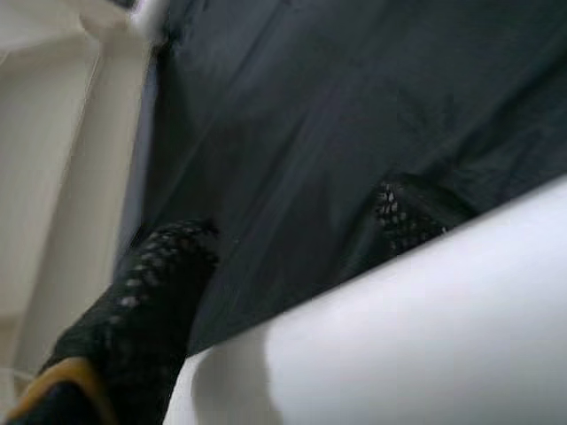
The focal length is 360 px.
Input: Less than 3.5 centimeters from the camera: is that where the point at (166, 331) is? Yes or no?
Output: no
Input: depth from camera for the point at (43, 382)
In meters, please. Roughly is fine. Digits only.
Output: 0.06
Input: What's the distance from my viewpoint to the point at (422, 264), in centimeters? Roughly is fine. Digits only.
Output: 7
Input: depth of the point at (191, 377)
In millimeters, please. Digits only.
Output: 84
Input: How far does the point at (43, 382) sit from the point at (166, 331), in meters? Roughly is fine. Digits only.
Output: 0.02
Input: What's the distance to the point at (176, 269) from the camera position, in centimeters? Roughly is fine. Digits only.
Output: 7
